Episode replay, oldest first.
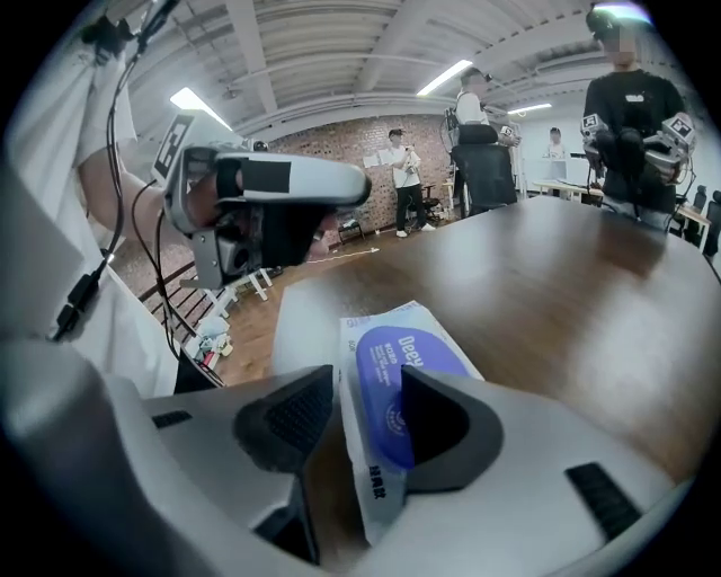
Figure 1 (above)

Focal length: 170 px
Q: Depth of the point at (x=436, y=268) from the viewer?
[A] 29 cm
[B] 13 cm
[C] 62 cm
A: [A] 29 cm
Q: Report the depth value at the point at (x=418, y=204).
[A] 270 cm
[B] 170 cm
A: [A] 270 cm
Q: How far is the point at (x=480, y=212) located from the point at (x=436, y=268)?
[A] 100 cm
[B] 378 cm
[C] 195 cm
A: [A] 100 cm
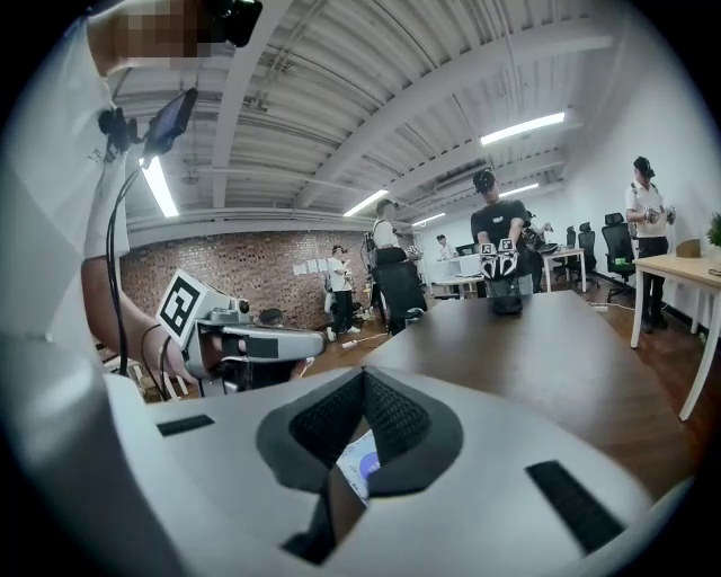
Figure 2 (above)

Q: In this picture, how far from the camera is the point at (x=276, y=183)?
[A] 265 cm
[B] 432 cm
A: [A] 265 cm
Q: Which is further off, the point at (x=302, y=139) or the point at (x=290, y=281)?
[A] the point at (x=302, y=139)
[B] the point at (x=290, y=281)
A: [B] the point at (x=290, y=281)
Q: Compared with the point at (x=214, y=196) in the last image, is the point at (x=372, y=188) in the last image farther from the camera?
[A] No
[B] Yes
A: [B] Yes
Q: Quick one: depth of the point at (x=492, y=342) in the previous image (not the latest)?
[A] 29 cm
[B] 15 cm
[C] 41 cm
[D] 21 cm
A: [B] 15 cm
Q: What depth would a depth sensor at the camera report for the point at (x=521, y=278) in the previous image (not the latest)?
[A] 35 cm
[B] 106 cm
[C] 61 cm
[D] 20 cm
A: [D] 20 cm
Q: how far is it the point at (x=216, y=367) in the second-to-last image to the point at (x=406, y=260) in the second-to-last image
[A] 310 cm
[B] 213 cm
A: [B] 213 cm
